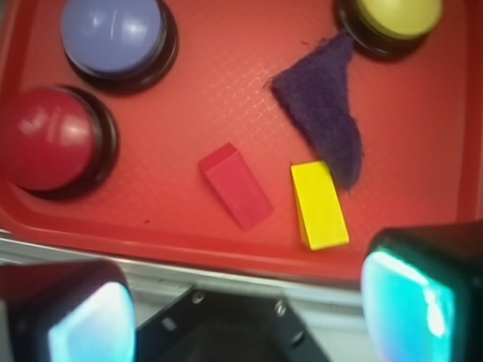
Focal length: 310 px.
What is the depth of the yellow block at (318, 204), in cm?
23.8
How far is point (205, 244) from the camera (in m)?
0.23
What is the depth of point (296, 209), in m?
0.25
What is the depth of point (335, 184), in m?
0.25
